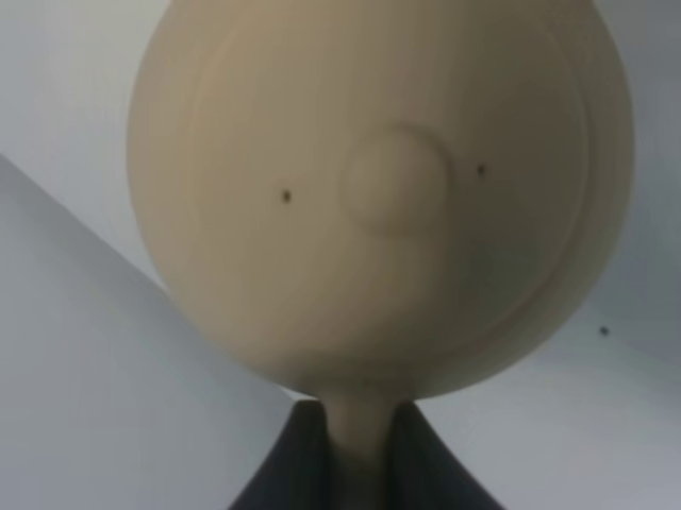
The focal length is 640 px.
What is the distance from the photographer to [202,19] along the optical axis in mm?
99

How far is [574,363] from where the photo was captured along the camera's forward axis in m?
0.20

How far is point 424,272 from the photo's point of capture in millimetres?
97

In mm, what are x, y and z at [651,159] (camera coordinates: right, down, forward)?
(70, -23, 149)

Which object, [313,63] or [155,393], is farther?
[155,393]

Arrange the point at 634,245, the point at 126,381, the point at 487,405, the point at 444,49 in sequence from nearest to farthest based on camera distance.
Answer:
the point at 444,49
the point at 634,245
the point at 487,405
the point at 126,381

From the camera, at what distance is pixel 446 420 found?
0.882ft

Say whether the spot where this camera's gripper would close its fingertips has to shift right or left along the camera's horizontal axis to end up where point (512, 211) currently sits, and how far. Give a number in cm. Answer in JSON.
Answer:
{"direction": "right", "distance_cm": 2.2}

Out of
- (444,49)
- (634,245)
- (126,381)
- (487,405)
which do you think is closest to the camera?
(444,49)

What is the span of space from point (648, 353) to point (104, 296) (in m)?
0.27

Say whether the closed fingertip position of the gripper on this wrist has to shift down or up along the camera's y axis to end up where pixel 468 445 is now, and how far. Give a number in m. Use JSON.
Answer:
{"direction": "down", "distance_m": 0.048}

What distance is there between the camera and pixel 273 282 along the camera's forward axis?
100mm

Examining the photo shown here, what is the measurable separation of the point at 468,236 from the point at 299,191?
0.03 m

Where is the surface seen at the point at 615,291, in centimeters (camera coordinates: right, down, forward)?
(7.4, 0.9, 17.8)

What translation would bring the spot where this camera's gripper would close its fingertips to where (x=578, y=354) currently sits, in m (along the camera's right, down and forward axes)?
(0.068, -0.001, 0.077)

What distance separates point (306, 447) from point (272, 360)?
0.02 metres

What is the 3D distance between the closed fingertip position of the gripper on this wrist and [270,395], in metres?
0.24

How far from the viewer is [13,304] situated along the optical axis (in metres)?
0.34

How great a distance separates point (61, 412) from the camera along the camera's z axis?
0.32 metres

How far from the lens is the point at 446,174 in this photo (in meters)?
0.09

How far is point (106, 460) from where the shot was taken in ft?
1.05

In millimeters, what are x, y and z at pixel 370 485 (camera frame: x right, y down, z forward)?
(4, 36, 102)

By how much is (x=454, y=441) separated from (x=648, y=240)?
0.14 metres

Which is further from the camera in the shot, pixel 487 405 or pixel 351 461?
pixel 487 405

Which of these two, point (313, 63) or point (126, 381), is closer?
point (313, 63)

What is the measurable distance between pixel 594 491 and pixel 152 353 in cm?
22.4
